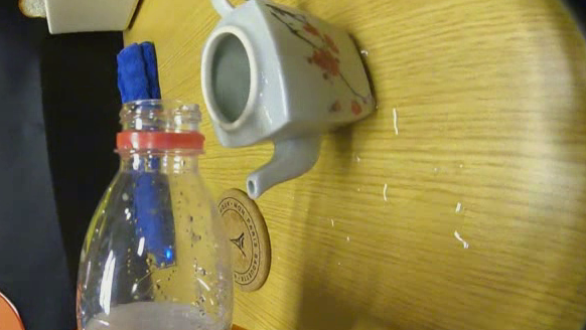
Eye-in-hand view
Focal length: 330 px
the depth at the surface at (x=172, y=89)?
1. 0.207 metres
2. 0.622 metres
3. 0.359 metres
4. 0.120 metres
3.
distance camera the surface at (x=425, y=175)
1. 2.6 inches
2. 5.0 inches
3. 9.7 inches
2.
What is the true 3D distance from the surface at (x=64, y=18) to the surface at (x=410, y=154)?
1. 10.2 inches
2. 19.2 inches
2.
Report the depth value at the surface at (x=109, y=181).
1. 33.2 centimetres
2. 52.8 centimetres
2.
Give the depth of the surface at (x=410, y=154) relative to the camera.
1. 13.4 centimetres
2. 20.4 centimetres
1.
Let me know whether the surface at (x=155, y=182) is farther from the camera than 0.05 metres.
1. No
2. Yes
2.
